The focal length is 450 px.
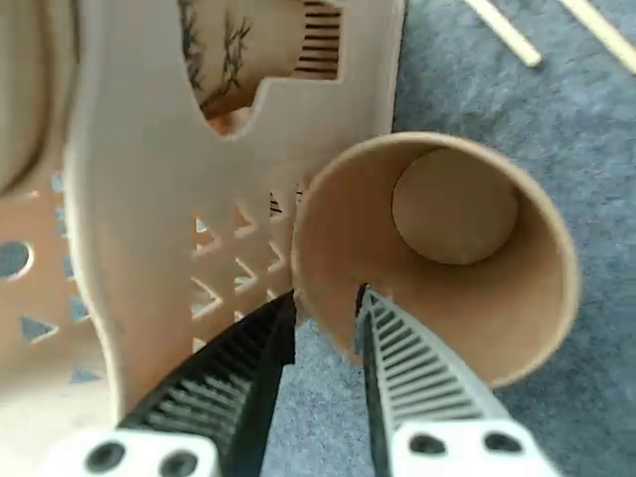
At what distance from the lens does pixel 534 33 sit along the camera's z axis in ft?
0.574

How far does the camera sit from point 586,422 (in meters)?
0.205

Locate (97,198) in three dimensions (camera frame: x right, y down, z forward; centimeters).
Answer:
(-4.2, -0.7, 8.6)

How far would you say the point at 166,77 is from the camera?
0.302 feet

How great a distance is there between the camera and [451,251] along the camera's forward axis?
214 millimetres

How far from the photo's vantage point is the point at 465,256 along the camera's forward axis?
21.2 centimetres

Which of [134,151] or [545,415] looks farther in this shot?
[545,415]

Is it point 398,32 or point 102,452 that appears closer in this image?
point 102,452

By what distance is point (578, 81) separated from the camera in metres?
0.172

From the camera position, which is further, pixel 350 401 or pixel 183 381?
pixel 350 401

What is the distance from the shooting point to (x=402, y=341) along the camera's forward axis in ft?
0.353

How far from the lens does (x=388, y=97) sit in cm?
19.6

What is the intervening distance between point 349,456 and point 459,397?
0.737 ft

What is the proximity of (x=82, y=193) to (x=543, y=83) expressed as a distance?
171mm

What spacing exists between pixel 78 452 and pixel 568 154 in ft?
0.620

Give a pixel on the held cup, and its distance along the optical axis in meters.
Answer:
(456, 210), 0.208 meters

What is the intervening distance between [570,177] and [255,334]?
0.144 meters

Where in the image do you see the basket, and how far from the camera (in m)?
(129, 220), 0.094 m

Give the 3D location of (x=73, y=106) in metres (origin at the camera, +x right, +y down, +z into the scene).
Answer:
(-0.043, -0.023, 0.080)
